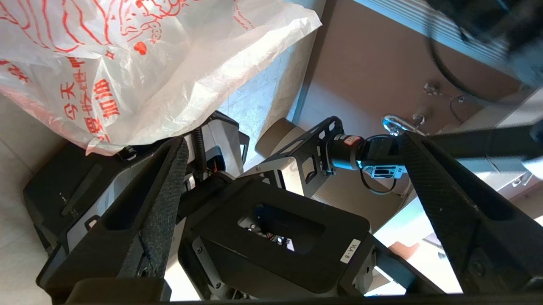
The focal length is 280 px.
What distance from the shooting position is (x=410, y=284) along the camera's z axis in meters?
0.342

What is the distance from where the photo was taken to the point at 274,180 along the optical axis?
55.0 centimetres

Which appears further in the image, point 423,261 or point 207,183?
point 423,261

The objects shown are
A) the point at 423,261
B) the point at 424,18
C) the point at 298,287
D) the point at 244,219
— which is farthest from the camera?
the point at 423,261

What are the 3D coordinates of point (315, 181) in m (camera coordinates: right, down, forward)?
(0.108, 0.063, 0.670)

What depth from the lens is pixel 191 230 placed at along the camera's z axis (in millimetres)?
439

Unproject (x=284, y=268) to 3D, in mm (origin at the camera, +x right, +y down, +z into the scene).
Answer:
(17, 145, 350)

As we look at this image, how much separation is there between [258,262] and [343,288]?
115 millimetres

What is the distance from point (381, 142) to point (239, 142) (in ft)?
1.228

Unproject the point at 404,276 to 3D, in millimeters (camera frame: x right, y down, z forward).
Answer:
(170, 154, 346)

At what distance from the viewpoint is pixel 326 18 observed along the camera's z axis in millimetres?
1328

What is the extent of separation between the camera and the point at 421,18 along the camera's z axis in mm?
672

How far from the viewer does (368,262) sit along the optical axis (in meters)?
0.347

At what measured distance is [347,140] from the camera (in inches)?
25.05

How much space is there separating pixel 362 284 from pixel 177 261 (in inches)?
10.30

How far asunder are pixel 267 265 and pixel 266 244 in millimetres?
35

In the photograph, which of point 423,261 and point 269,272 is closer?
point 269,272

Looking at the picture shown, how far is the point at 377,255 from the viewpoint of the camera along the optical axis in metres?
0.363

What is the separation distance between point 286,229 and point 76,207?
13.97 inches

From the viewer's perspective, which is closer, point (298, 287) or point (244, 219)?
point (298, 287)

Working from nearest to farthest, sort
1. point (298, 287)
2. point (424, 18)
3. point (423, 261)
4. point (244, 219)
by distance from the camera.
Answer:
point (298, 287) → point (244, 219) → point (424, 18) → point (423, 261)

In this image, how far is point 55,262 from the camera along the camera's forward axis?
49.2cm

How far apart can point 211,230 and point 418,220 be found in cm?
65.2
